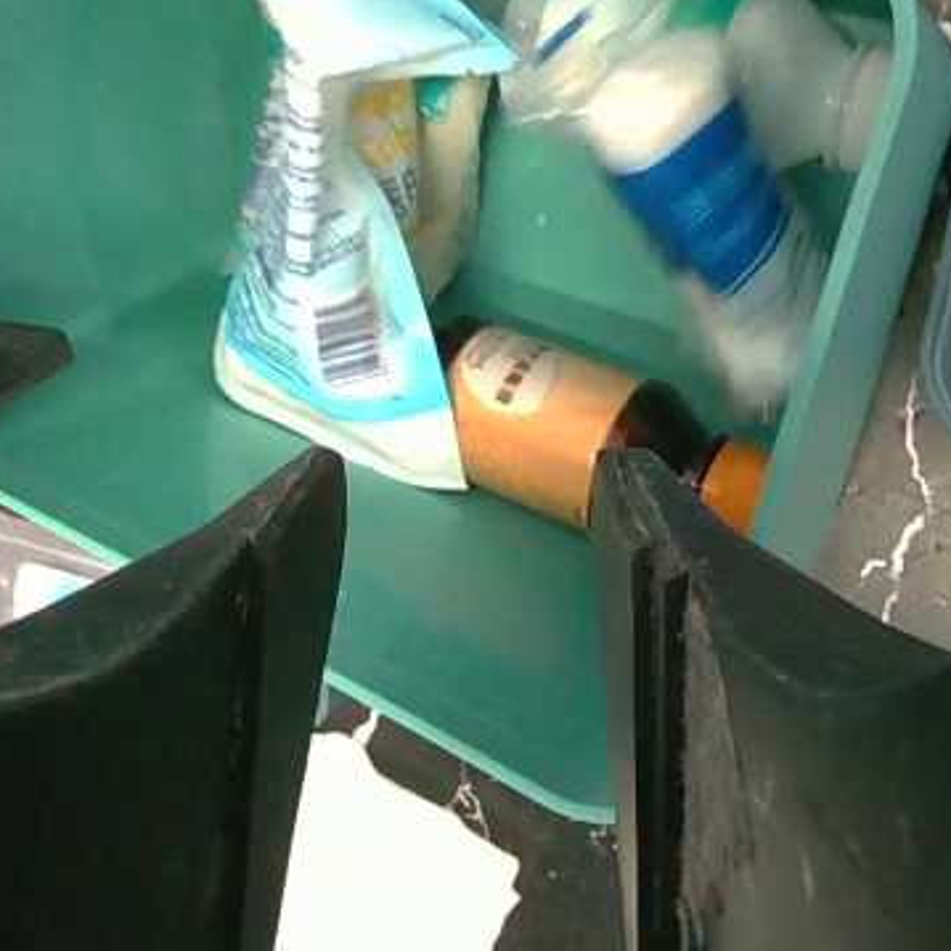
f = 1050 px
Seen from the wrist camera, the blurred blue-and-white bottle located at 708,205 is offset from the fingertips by 4.6 centimeters to the right.
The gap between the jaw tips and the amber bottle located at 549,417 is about 11.6 centimeters.
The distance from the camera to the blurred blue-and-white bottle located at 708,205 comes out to 20.5 centimeters.
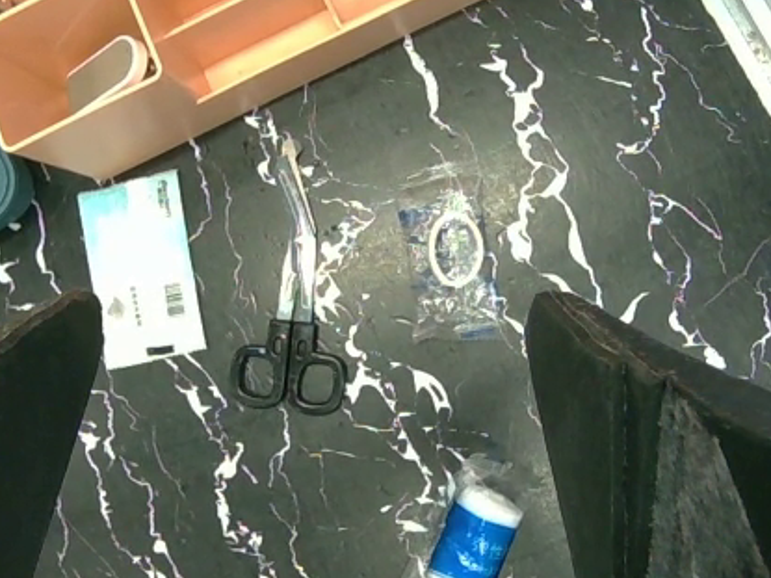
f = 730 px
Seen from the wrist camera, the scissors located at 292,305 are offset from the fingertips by 2.2 centimeters to the left.
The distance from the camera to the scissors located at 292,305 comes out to 39.2 centimeters.
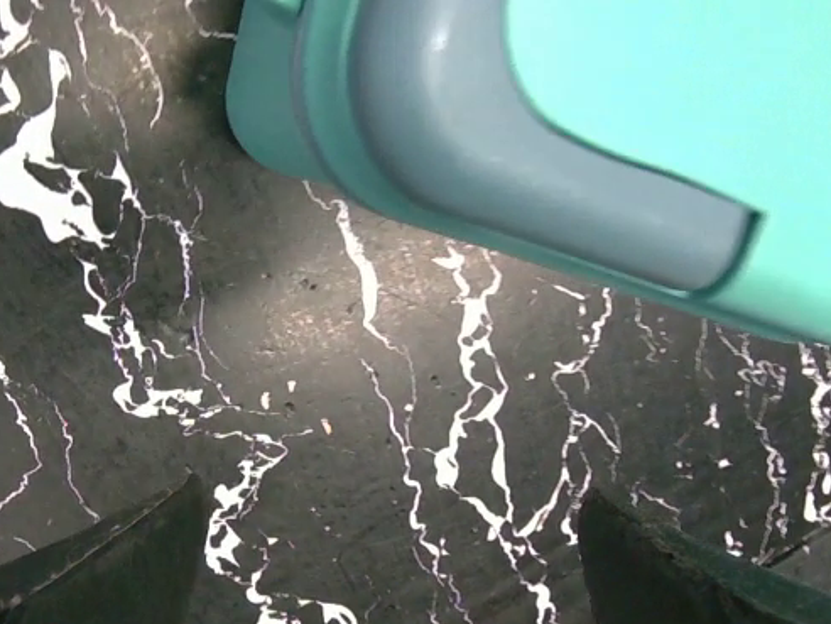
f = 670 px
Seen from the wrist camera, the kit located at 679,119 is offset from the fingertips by 4.8 centimeters to the right.
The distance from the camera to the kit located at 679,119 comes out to 10.8 centimeters.
